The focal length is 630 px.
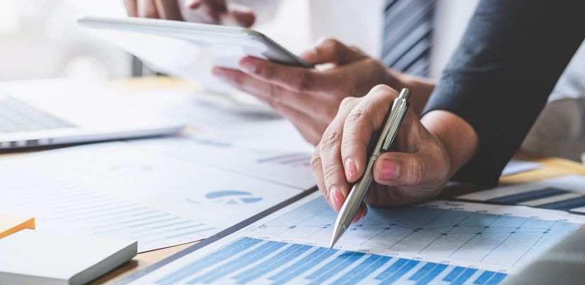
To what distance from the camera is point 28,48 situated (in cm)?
373

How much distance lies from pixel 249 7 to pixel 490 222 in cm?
110

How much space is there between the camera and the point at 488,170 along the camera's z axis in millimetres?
661

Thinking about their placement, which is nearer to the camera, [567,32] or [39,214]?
[39,214]

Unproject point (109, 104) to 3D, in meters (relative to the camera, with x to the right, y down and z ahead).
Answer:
(-0.31, -0.06, 1.05)

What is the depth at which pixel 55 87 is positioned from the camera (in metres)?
1.16

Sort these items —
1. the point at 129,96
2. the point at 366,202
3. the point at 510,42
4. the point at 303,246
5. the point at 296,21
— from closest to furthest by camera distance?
the point at 303,246, the point at 366,202, the point at 510,42, the point at 129,96, the point at 296,21

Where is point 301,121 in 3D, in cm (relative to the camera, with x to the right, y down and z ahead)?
(1, -3, 79)

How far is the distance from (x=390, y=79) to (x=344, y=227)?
1.25ft

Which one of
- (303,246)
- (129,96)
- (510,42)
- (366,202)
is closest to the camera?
(303,246)

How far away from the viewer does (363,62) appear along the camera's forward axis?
2.62ft

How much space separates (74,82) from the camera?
1.23 metres

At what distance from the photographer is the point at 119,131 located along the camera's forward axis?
85cm

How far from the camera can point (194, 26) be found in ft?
2.03

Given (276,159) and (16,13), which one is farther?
(16,13)

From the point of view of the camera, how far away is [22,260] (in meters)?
0.40

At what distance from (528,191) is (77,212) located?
44 centimetres

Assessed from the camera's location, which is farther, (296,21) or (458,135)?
(296,21)

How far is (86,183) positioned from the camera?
64 cm

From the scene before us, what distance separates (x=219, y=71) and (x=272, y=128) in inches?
6.8

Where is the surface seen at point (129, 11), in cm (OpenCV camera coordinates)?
(-28, -23, 107)

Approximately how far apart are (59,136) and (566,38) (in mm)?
626

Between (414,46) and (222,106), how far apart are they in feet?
1.26
